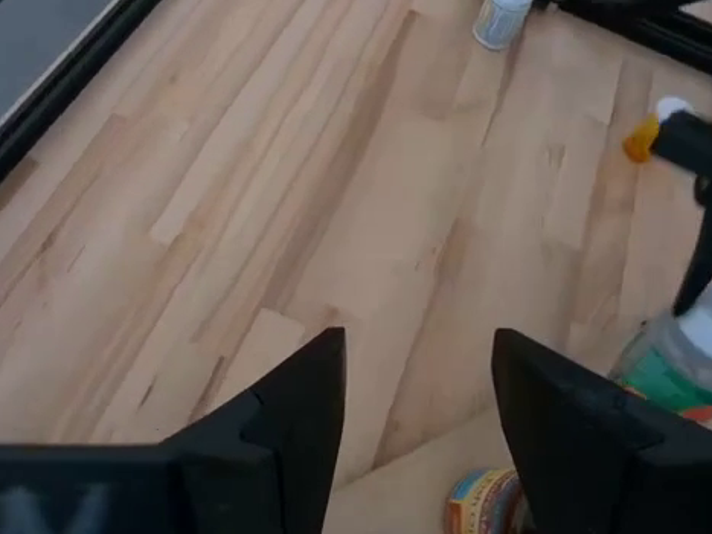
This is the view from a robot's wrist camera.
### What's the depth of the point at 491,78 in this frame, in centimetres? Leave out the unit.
57.9

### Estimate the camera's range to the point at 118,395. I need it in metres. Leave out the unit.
0.388

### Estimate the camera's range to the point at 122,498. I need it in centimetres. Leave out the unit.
3.6

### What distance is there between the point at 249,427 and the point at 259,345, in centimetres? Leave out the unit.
36.5

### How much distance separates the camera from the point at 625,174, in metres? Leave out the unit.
0.551

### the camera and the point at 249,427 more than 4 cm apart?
yes

